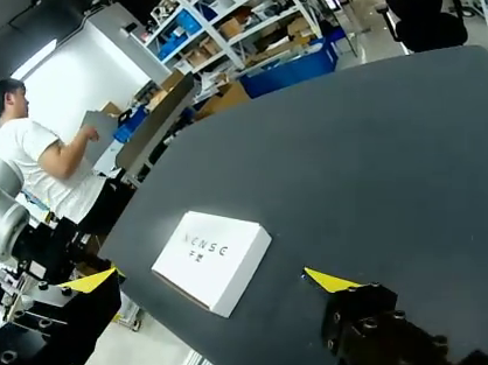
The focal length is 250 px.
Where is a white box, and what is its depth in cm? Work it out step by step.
Location: (210, 258)
Endpoints: (187, 296), (233, 219)
Apparent size = sqrt((233 - 187)^2 + (296 - 219)^2) = 90 px
Physical size ≈ 13.9 cm
Distance from the camera = focal length * physical size / apparent size = 250 * 13.9 / 90 = 38.6 cm
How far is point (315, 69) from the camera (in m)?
2.05
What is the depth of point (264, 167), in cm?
49.4
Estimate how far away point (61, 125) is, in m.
2.98
